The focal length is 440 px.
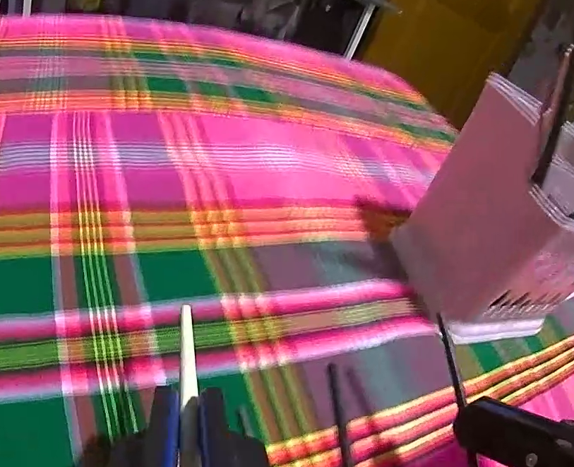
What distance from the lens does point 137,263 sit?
0.688 ft

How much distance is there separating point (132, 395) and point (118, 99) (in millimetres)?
239

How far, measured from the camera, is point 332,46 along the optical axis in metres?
1.50

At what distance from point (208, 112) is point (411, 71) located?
61.59 inches

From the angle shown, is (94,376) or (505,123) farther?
(505,123)

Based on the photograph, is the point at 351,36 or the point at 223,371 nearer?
the point at 223,371

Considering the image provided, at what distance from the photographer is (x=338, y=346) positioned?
22.5 centimetres

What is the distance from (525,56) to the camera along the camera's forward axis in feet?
10.01

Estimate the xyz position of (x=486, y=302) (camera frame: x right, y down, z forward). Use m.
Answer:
(0.129, 0.038, 0.253)

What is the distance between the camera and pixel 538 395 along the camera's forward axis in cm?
27.2

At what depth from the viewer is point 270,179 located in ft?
1.00

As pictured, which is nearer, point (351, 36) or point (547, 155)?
point (547, 155)

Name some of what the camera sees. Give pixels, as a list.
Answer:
- pale wooden chopstick (186, 346)

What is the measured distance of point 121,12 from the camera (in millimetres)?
1274

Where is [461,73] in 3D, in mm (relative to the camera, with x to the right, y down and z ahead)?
(822, -735, 1779)

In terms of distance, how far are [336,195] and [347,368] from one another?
144 millimetres

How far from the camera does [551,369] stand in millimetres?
302

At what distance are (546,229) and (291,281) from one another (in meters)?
0.15
